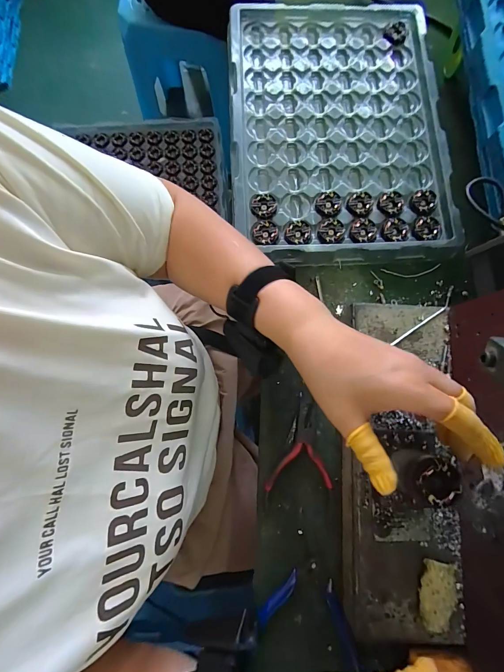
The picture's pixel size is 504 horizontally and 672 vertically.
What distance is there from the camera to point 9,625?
0.578 ft

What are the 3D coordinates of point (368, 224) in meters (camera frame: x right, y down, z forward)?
(0.142, -0.135, 0.371)

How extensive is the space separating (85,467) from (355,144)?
0.457 metres

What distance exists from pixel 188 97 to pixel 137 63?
66.9 centimetres

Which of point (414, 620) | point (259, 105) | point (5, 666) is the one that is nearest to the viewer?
point (5, 666)

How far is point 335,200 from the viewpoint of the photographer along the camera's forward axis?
378mm

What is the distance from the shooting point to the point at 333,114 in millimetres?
405

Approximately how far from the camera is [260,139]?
0.403 m

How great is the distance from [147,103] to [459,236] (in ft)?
4.697

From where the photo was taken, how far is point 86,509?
0.700 ft

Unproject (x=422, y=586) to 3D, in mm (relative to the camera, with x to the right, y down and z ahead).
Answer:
(146, 212, 262)

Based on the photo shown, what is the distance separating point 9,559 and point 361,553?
25.7cm

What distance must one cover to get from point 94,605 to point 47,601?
0.105 ft

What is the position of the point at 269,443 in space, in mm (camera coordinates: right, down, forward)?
(20, 116, 338)

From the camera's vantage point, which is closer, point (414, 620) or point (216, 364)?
point (414, 620)

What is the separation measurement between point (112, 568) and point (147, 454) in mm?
74

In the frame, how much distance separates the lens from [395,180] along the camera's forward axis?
0.386 metres

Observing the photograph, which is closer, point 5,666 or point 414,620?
point 5,666

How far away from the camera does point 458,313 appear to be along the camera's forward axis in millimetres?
299

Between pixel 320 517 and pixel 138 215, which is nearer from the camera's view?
pixel 138 215

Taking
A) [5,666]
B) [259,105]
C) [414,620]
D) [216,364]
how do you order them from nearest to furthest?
[5,666]
[414,620]
[259,105]
[216,364]

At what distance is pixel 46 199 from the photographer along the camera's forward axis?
0.648 feet

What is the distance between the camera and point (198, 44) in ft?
2.789
